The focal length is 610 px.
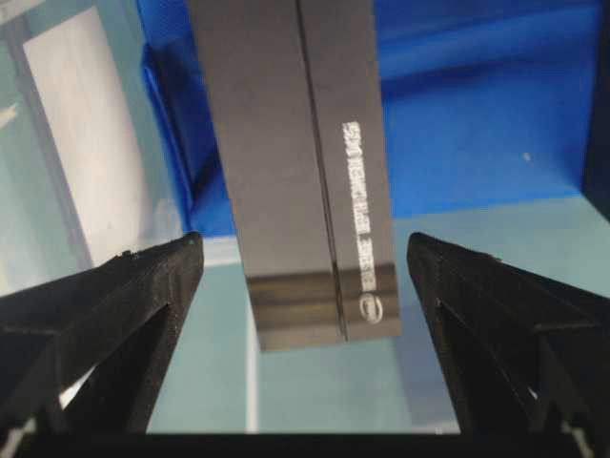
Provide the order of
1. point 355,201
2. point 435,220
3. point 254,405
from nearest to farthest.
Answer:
point 355,201 < point 435,220 < point 254,405

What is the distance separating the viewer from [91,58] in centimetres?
19.4

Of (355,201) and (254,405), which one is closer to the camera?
(355,201)

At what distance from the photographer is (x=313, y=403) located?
1.290 ft

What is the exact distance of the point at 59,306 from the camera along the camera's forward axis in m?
0.107

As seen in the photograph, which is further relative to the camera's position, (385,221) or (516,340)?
(385,221)

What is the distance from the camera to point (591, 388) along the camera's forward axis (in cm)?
8.8

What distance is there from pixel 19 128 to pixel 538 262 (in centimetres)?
28.0

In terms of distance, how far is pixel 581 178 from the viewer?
0.986 ft

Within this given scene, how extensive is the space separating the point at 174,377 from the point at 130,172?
0.640 feet

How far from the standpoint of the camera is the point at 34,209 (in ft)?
0.492

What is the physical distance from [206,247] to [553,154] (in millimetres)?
174

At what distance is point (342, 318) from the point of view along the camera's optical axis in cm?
22.3

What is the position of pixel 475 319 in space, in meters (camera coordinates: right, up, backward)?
(0.032, -0.019, -0.114)

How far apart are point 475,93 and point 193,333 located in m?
0.206

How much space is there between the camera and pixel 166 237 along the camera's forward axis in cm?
26.4

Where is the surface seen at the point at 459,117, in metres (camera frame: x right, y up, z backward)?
(0.072, 0.046, -0.284)

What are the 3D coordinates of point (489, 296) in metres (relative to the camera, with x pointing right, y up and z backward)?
(0.033, -0.014, -0.110)

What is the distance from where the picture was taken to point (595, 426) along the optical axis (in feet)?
0.282

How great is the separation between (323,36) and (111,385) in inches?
4.36

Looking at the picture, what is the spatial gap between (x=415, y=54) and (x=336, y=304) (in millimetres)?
122

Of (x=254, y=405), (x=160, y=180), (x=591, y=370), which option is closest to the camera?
(x=591, y=370)

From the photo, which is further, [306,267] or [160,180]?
[160,180]
